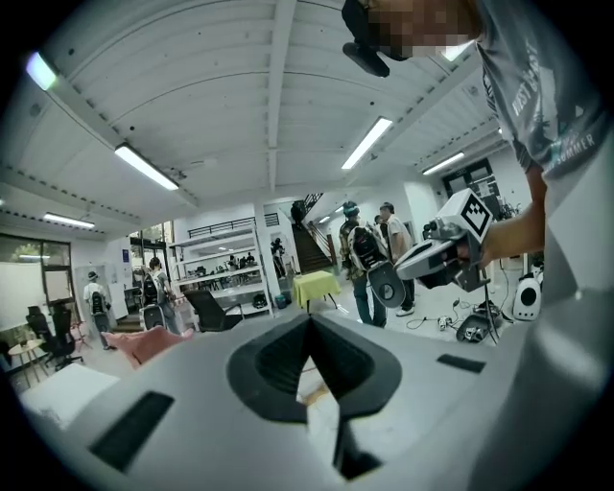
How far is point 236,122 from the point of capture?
132.0 centimetres

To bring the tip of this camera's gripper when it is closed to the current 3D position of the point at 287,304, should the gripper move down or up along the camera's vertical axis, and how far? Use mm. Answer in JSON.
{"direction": "down", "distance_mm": 1263}

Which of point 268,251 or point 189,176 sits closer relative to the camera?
point 189,176

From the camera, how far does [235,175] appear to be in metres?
2.443

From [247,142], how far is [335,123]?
1.258 m

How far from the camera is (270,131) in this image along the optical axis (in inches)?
57.90

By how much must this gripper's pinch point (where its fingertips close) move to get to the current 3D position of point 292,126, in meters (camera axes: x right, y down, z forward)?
(-0.243, -1.645, 1.516)

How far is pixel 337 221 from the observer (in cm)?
480.2

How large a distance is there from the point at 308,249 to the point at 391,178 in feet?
11.754

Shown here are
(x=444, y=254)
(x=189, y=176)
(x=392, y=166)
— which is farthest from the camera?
(x=392, y=166)

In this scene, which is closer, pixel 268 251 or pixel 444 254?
pixel 444 254

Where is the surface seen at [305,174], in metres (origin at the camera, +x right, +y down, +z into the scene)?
(-0.092, -1.573, 3.041)

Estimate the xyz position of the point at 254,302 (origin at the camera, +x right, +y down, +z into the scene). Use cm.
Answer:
(-109.6, 115.3, 269.8)

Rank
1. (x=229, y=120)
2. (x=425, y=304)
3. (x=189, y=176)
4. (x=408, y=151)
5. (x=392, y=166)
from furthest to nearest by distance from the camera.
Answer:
(x=392, y=166) > (x=408, y=151) > (x=189, y=176) > (x=425, y=304) > (x=229, y=120)

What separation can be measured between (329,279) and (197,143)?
2785 mm

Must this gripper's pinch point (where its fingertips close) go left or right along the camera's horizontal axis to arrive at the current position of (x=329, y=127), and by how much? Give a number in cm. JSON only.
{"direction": "right", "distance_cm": 27.7}

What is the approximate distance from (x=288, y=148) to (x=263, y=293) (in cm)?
275.8

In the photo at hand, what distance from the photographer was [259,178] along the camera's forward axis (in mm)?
2824

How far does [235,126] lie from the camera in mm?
1375

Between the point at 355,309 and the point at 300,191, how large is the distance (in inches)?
111.74

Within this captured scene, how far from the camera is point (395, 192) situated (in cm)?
344.6

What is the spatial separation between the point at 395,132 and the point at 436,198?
3007 millimetres

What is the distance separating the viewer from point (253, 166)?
7.678 ft

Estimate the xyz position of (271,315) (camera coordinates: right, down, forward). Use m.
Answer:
(-0.750, 1.383, 2.618)

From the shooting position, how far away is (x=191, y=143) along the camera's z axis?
1.343 meters

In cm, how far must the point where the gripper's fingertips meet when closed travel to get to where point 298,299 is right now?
227.7

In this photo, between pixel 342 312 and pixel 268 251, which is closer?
pixel 342 312
